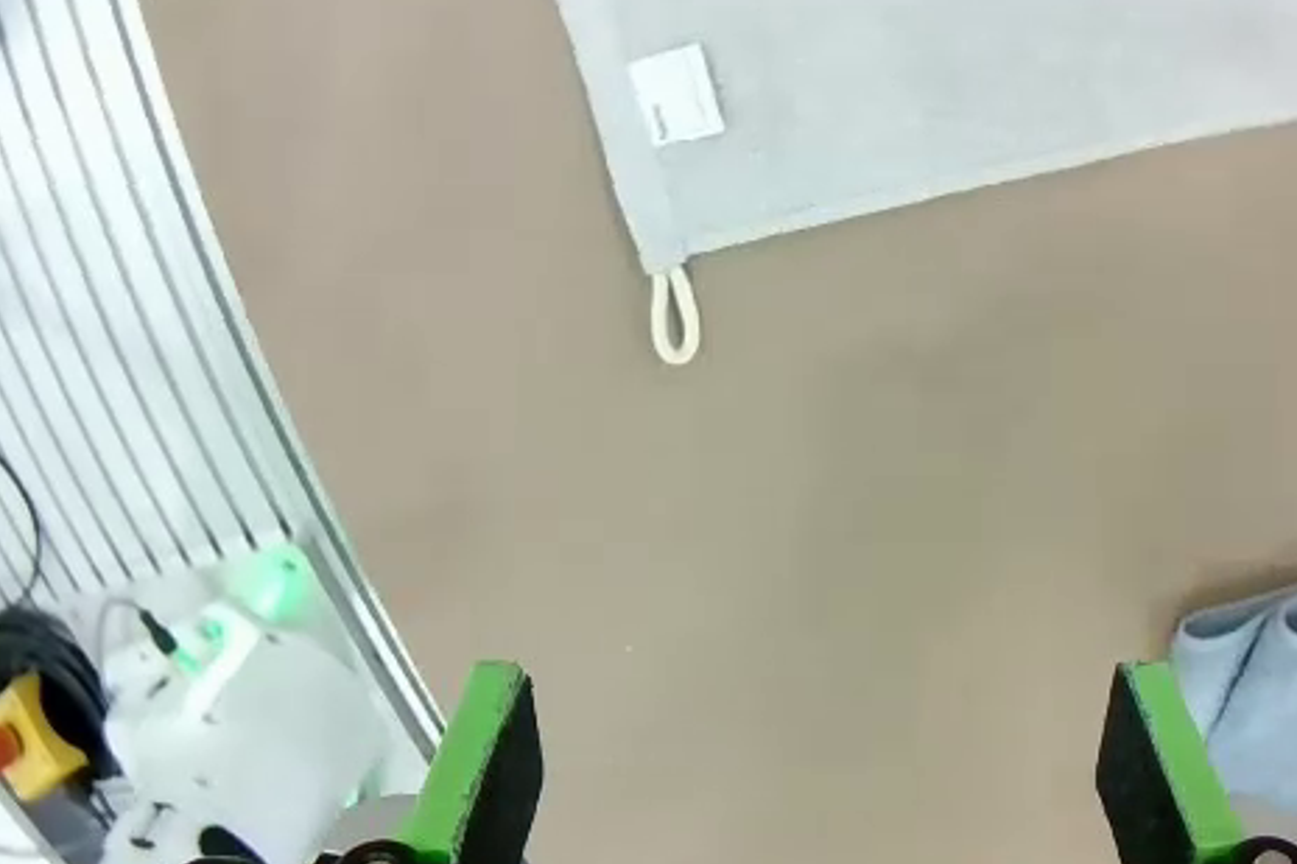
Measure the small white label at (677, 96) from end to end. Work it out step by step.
Real size ≈ 2.6 cm
Opposite edges: (640, 108), (713, 86)
Apparent size = √((713 - 640)² + (108 - 86)²) = 76 px
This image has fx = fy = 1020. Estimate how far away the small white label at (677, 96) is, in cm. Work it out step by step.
Depth = focal length × real size / apparent size = 1020 × 2.6 / 76 = 34.9 cm
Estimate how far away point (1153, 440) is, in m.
0.397
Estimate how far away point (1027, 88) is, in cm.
33.5
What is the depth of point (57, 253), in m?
0.493
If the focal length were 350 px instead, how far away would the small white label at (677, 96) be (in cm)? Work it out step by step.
Depth = focal length × real size / apparent size = 350 × 2.6 / 76 = 12.0 cm
